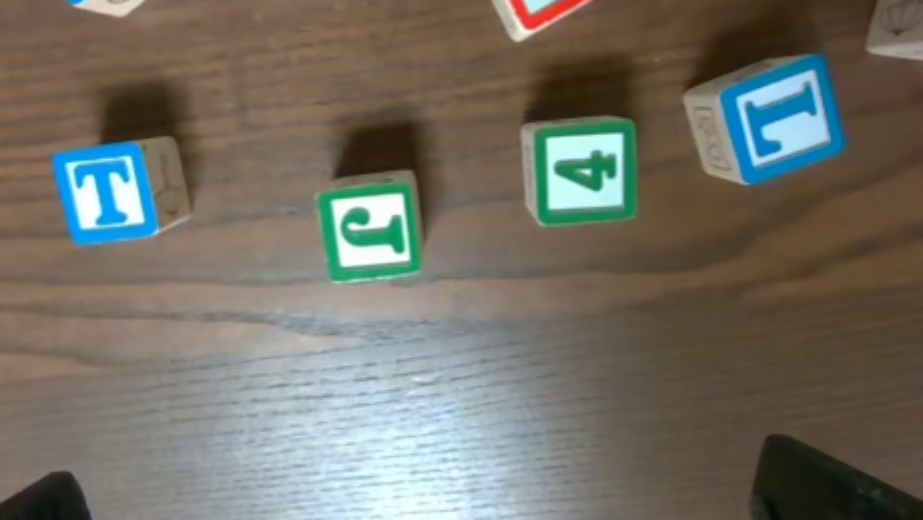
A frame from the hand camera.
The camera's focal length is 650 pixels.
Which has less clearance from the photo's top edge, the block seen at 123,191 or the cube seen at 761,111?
the cube
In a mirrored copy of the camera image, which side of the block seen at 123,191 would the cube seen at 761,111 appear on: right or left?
left
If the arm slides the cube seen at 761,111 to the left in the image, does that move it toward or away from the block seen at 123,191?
toward
